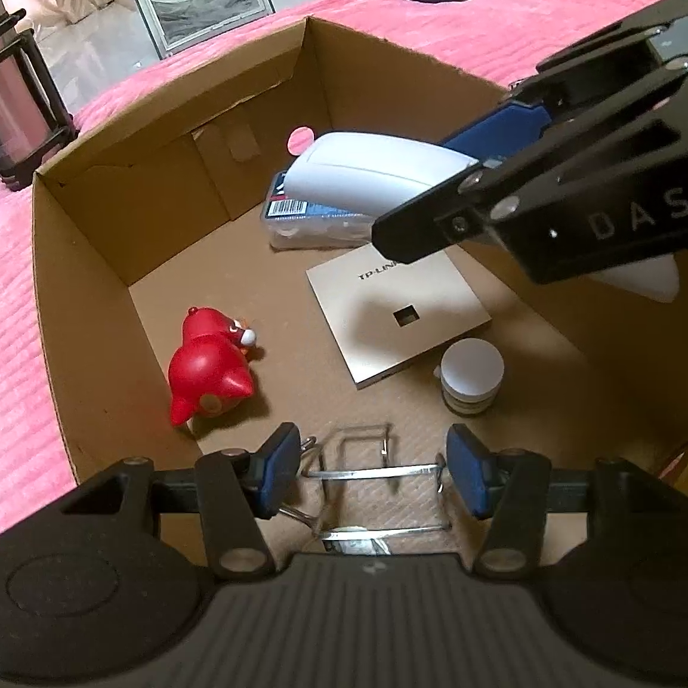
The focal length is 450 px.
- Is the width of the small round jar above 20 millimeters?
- yes
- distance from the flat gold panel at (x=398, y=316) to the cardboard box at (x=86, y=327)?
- 168 millimeters
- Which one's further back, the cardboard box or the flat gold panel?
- the flat gold panel
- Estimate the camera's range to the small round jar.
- 206 millimeters
